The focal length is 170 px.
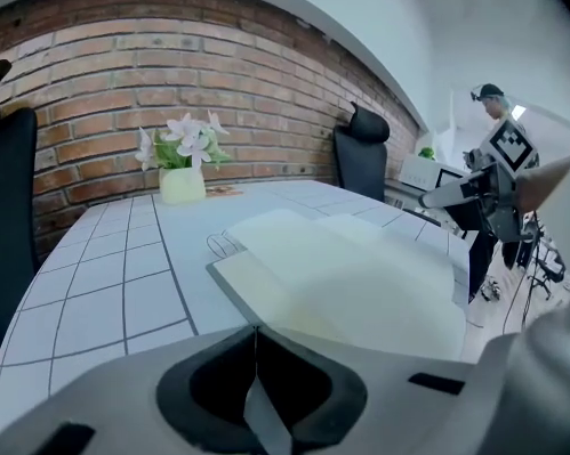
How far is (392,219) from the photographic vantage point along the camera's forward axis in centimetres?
39.8

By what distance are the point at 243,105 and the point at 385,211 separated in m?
0.55

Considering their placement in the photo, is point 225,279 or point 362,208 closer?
point 225,279

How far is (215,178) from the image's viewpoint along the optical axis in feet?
1.78

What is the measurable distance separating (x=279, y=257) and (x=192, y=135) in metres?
0.28

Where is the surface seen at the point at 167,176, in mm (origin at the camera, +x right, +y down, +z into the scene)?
(-234, -111, 294)

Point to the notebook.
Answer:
(345,276)

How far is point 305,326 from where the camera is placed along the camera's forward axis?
0.12 meters

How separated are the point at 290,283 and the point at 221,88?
0.60m

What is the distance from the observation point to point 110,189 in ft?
1.08

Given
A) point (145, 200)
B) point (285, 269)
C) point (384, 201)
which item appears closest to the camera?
point (285, 269)

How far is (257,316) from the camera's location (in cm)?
12.0

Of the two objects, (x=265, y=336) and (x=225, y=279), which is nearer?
(x=265, y=336)

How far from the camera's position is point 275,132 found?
633 mm

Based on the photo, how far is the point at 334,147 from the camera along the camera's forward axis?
75.4 cm

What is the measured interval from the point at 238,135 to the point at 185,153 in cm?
32.2

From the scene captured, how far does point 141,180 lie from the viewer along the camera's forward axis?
0.38 meters

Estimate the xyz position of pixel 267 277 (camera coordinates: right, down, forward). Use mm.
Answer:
(-16, 49, 161)
